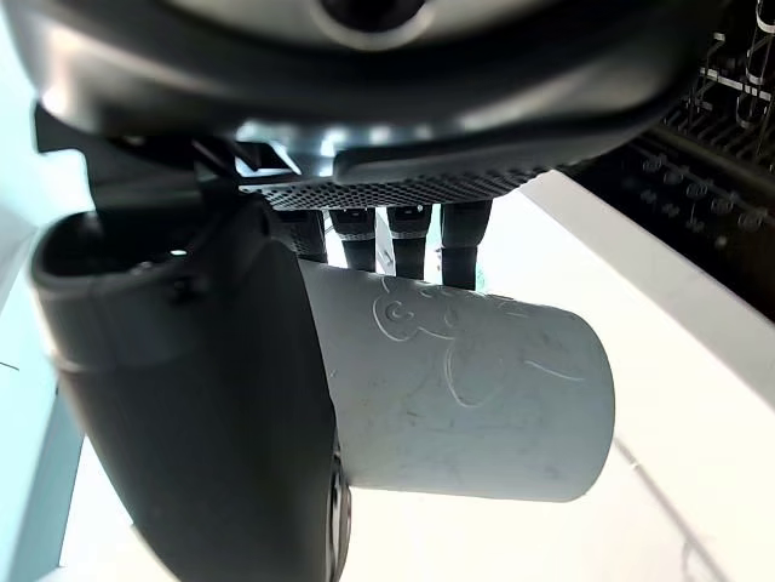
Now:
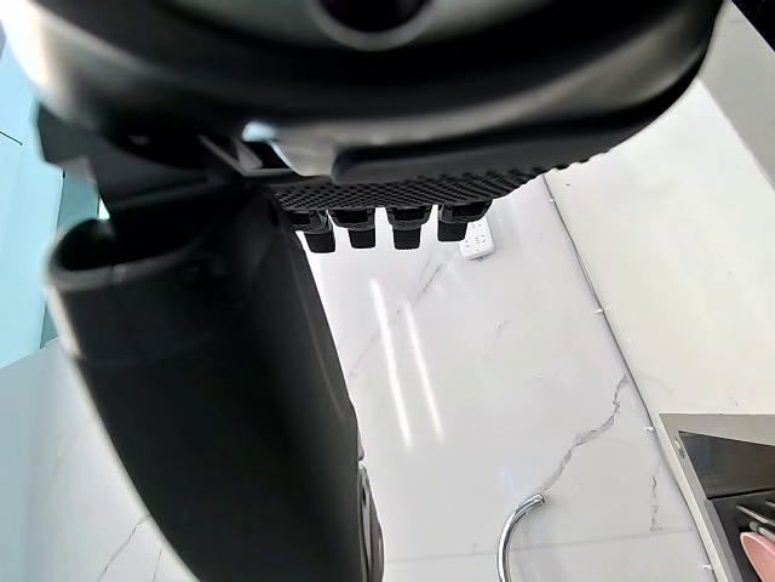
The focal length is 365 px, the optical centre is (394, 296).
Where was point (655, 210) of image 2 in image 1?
[662, 390]
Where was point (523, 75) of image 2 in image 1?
on the gripper
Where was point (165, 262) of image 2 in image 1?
on the gripper
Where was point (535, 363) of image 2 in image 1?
[593, 543]
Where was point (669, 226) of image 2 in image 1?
[683, 407]
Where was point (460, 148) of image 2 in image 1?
on the gripper
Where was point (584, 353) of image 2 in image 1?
[640, 520]
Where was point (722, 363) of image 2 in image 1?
out of view
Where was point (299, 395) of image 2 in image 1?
on the gripper
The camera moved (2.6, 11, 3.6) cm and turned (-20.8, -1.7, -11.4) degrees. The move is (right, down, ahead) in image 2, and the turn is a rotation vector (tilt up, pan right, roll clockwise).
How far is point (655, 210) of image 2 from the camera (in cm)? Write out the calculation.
Same point in image 1: (662, 390)
Lens distortion: small
Corrected for the turn = (662, 390) rotated by (20.8, 1.7, 11.4) degrees = (654, 307)
Shift in y = 307 - 210 = 97 px
Pixels from centre = 307 - 296 = 11 px
Depth = (focal length * move down - pixels from centre * move ahead) / shift = (365 * 11 - 11 * 3.6) / 97 = (4015 - 39.6) / 97 = 3975.4 / 97 = 41.0 cm
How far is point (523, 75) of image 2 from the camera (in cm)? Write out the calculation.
Same point in image 1: it moves with the camera, so can't triangulate
Depth ~ 4.2 cm
